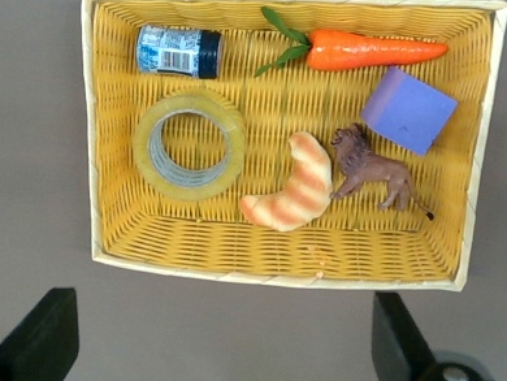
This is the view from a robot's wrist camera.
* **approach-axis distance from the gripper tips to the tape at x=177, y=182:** 35 centimetres
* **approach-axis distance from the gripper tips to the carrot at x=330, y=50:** 34 centimetres
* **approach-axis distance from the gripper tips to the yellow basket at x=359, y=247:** 37 centimetres
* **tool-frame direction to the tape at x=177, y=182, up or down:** Down
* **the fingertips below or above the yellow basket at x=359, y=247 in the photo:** Below
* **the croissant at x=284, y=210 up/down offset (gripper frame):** Down 8 centimetres
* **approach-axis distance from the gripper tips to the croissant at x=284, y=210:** 36 centimetres
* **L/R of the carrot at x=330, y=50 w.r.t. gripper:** Right
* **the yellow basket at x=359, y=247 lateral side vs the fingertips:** Right
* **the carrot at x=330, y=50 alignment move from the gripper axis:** Right 8 centimetres and up 9 centimetres
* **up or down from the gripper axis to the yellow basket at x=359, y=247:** Down
